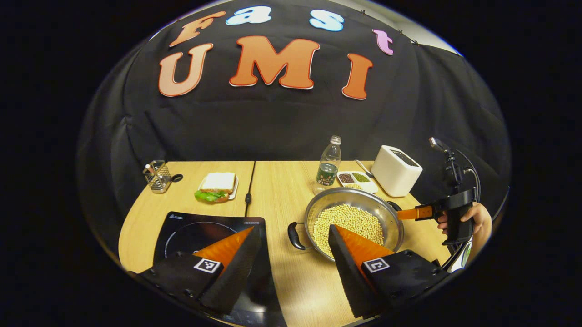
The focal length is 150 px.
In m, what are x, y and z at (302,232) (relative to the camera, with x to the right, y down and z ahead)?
(0.025, 0.188, 0.316)

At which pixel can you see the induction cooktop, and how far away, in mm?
(204, 231), 236 mm

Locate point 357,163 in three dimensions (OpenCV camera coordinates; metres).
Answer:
(0.349, -0.005, 0.717)

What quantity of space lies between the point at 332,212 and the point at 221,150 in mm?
563

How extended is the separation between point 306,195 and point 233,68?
59.8cm

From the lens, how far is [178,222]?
0.23 m

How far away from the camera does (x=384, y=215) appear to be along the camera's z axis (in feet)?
1.01

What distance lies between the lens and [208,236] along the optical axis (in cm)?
22.7

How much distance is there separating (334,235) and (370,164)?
0.72 meters

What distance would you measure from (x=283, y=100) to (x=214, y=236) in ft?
1.84

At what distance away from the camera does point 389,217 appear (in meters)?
0.29

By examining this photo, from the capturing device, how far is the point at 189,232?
0.22 m

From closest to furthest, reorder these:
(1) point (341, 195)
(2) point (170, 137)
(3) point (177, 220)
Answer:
(3) point (177, 220) < (1) point (341, 195) < (2) point (170, 137)

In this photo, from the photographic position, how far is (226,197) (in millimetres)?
380

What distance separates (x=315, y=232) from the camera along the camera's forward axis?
0.29m

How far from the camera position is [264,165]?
61.2 centimetres

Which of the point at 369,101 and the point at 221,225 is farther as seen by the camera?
the point at 369,101

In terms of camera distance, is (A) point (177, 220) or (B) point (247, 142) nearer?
(A) point (177, 220)
